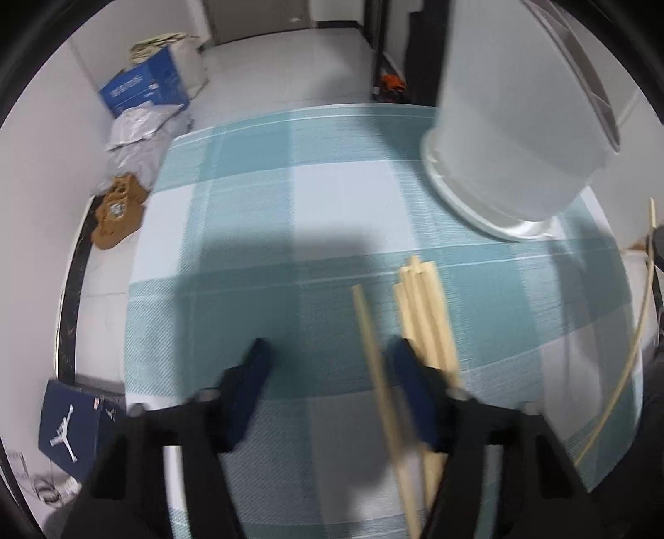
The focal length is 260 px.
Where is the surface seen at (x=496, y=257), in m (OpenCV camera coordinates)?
(0.106, -0.017, 0.138)

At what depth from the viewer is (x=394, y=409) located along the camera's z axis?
0.364ft

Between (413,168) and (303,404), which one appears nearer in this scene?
(303,404)

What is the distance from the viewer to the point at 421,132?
0.576 ft

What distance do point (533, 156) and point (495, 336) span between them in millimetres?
97

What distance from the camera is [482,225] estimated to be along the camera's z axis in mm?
132

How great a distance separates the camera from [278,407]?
0.112 m

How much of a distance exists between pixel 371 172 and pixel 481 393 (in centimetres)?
15.2

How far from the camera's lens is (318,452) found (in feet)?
0.342

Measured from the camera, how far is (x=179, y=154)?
0.572ft

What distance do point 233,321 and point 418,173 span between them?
15.3 cm

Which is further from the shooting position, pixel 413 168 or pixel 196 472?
pixel 413 168

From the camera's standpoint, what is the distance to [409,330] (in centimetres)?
12.3

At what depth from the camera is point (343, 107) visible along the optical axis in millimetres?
186

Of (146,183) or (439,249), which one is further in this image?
(146,183)

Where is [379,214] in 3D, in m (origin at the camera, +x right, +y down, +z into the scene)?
(0.029, -0.042, 0.149)

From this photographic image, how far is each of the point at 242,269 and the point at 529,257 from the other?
0.615 ft
